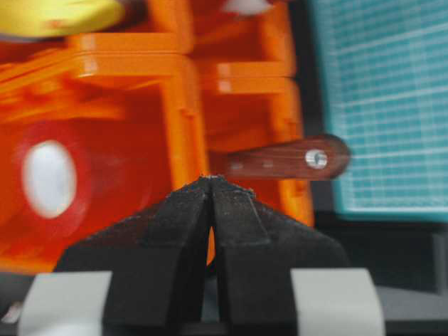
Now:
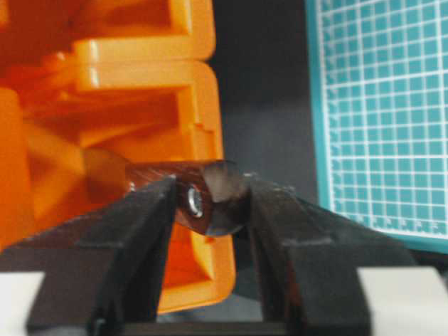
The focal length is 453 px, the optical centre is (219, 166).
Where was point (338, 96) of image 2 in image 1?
[344, 112]
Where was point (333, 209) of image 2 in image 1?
[343, 198]
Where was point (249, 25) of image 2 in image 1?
hidden
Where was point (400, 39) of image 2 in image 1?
[387, 72]
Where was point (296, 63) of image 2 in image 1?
[308, 91]
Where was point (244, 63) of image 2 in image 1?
hidden
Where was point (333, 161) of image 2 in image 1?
hidden
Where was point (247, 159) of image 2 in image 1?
hidden
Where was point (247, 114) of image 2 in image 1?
hidden
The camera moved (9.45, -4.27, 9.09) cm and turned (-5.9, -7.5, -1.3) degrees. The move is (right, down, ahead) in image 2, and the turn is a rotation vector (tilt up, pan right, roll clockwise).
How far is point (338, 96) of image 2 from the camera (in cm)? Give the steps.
Match in image 1: (344, 112)
Lens distortion: small
Without the rotation = (344, 112) rotated by (5.9, 7.5, 1.3) degrees = (415, 64)
Shift in x = 415 − 338 = 77 px
Pixels from centre = 415 − 219 = 196 px
Depth = (focal length × move right − pixels from centre × move ahead) ÷ shift = (453 × 9.45 − 196 × 9.09) ÷ 77 = (4280.85 − 1781.64) ÷ 77 = 2499.21 ÷ 77 = 32.5 cm
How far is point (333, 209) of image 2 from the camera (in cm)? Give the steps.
Match in image 1: (343, 198)
Lens distortion: small
Without the rotation = (343, 198) rotated by (5.9, 7.5, 1.3) degrees = (409, 155)
Shift in x = 409 − 333 = 76 px
Pixels from centre = 409 − 219 = 190 px
Depth = (focal length × move right − pixels from centre × move ahead) ÷ shift = (453 × 9.45 − 190 × 9.09) ÷ 76 = (4280.85 − 1727.1) ÷ 76 = 2553.75 ÷ 76 = 33.6 cm
